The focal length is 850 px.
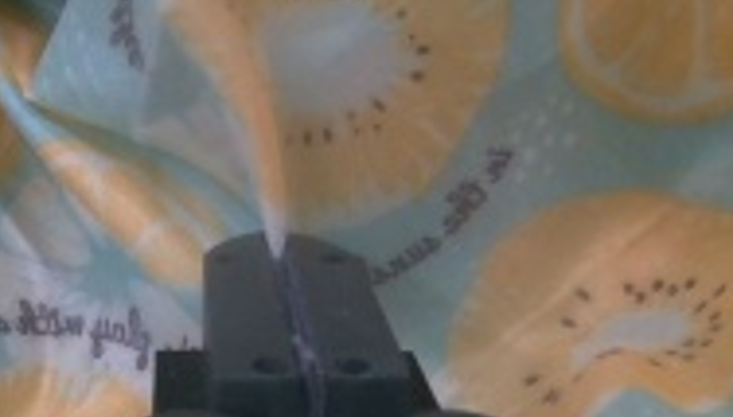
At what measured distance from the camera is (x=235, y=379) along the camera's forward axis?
7.8cm

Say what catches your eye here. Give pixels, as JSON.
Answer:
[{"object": "cloth", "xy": [387, 21]}]

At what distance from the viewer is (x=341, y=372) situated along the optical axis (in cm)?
8.0

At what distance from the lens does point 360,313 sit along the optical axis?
91mm

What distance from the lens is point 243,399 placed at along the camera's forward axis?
0.257 feet

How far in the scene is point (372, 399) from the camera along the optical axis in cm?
8.0

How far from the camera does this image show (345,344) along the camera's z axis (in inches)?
3.33
